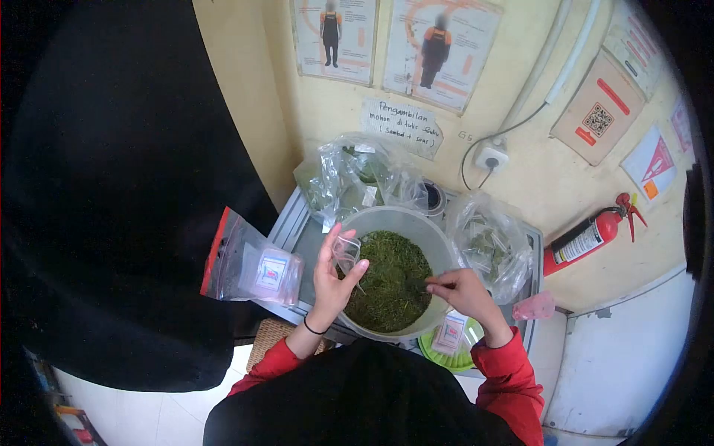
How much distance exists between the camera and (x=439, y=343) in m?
0.49

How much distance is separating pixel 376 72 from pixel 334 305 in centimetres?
52.0

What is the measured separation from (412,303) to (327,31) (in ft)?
2.14

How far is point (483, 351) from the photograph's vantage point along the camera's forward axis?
0.29 m

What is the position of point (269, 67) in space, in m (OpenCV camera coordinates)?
(-0.242, -0.454, 0.535)

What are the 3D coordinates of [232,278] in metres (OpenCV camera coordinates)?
(-0.257, 0.123, 0.436)

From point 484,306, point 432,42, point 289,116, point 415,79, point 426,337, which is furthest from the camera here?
point 289,116

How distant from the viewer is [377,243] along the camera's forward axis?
51.0cm

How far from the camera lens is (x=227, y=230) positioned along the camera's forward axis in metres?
0.45

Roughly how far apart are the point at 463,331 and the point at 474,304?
0.997ft

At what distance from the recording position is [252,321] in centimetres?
76.0

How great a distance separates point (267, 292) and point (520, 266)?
0.60m

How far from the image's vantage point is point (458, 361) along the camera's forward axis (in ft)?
1.55

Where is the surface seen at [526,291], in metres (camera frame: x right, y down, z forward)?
(0.602, 0.244, 0.595)

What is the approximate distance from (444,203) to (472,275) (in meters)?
0.29

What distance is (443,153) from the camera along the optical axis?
2.027ft

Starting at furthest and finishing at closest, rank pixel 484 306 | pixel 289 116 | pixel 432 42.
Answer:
1. pixel 289 116
2. pixel 432 42
3. pixel 484 306

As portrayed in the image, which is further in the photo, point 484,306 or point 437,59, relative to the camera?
point 437,59

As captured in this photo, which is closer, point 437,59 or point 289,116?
point 437,59

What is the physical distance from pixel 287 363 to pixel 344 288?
0.528 feet

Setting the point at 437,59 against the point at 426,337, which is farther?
the point at 426,337

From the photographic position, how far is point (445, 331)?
0.50 metres

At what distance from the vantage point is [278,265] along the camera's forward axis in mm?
524
